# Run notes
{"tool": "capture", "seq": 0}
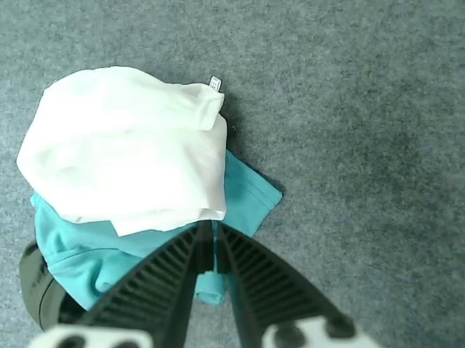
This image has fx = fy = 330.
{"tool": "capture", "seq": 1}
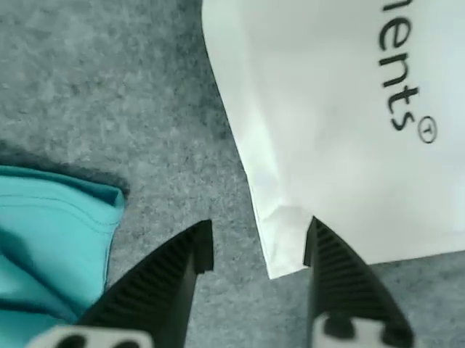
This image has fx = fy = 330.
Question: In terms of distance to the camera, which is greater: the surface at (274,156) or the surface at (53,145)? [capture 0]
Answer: The surface at (274,156)

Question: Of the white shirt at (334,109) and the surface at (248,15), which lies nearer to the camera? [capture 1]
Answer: The surface at (248,15)

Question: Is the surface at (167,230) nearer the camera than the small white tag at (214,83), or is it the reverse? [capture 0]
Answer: The surface at (167,230)

